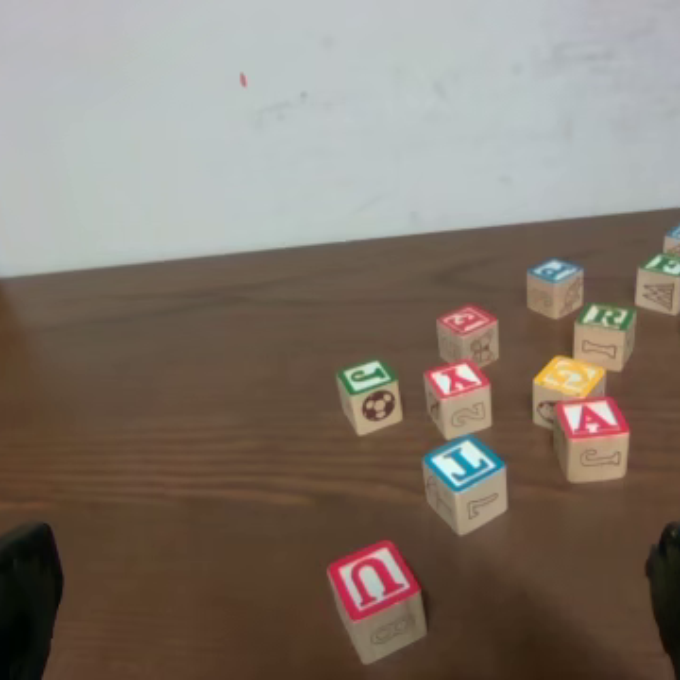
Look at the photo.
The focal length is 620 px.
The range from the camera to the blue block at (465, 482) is 28 cm.
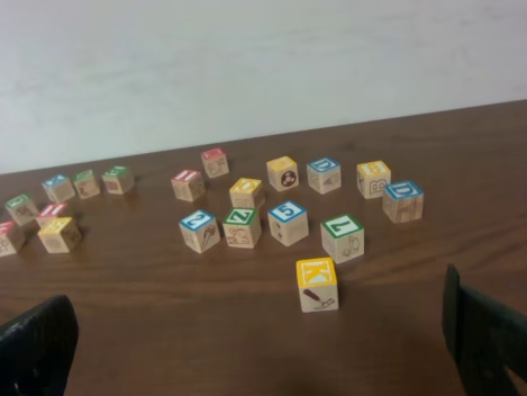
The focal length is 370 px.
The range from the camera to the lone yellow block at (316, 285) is 29 cm.
